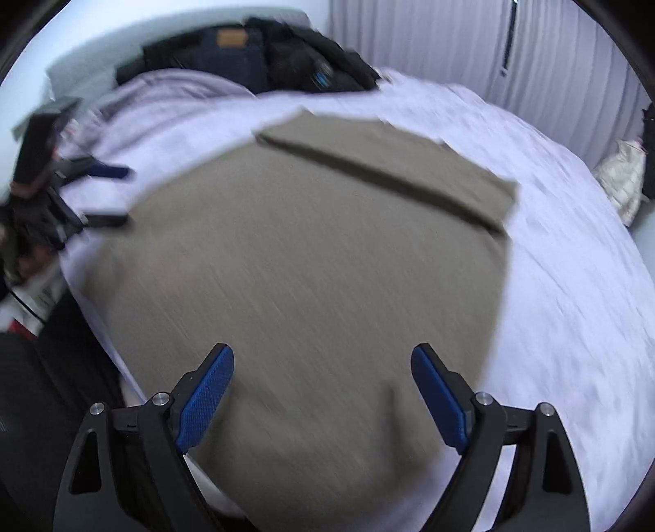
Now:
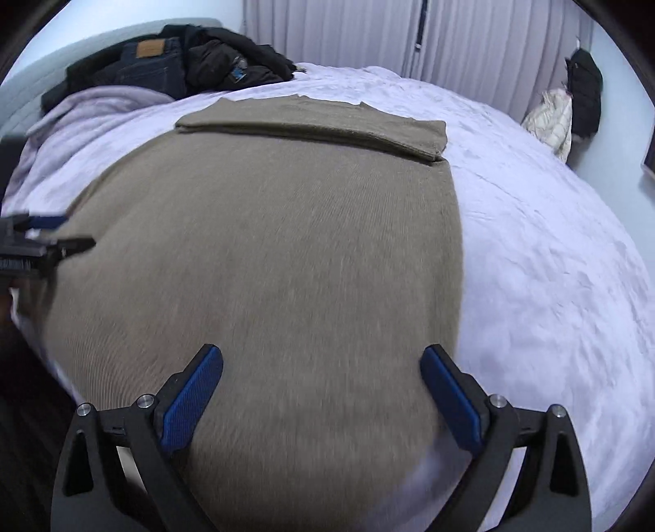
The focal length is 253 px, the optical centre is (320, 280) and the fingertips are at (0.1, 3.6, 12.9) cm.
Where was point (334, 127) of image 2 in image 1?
[410, 176]
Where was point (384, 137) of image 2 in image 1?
[454, 197]
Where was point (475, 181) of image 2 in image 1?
[529, 266]
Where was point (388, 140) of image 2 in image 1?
[457, 202]
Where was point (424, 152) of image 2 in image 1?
[489, 217]
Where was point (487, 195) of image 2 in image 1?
[535, 288]
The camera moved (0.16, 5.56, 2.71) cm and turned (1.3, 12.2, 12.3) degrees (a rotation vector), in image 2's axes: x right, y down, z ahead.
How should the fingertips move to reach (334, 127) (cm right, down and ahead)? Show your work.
Same point in image 1: (410, 176)
Lens distortion: too large to triangulate
Estimated depth ≈ 26.1 cm
Right of the camera ≈ 1.7 cm
Down from the camera ≈ -18.2 cm
Offset = (right, down, depth) - fingertips = (1.7, -18.2, 26.1) - (0.1, 3.6, 12.9) = (1.6, -21.8, 13.2) cm
Between the fingers? no
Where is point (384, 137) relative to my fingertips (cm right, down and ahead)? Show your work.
Same point in image 1: (454, 197)
Lens distortion: too large to triangulate
Estimated depth ≈ 25.2 cm
Right of the camera ≈ 7.4 cm
Down from the camera ≈ -16.5 cm
Offset = (right, down, depth) - fingertips = (7.4, -16.5, 25.2) - (0.1, 3.6, 12.9) = (7.3, -20.1, 12.3) cm
Between the fingers? no
